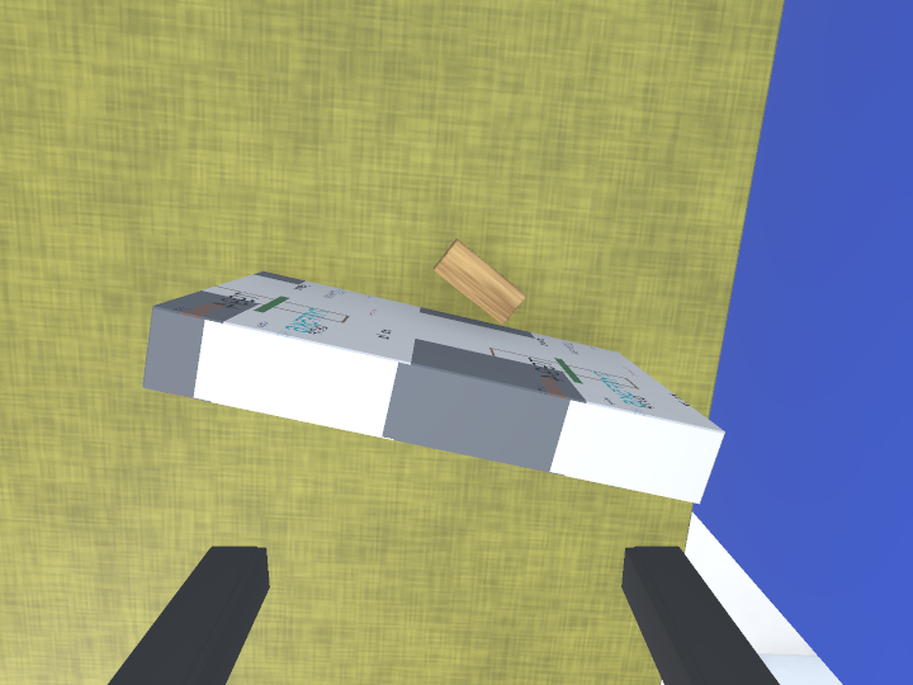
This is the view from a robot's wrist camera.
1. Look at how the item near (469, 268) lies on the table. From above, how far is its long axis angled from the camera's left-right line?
39 deg
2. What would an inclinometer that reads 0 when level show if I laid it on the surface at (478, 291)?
0 deg
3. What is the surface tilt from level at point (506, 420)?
0 deg
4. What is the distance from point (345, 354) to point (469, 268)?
14.8 centimeters
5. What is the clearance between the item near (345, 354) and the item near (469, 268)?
0.4 centimeters
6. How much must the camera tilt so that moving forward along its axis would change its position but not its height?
77 deg
